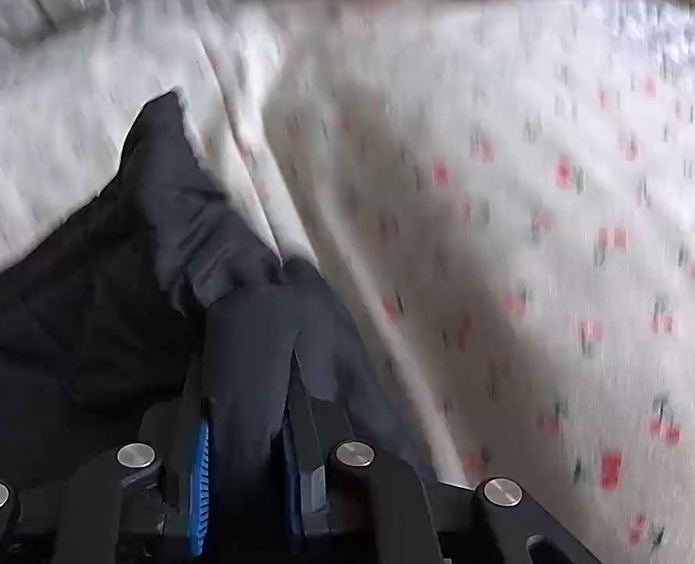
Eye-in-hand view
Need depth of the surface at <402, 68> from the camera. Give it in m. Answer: Roughly 0.29 metres from the viewpoint.
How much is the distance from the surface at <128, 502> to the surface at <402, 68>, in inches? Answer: approx 11 inches
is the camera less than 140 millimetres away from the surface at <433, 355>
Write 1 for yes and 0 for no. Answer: 0
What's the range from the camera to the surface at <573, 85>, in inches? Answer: 10 inches from the camera.
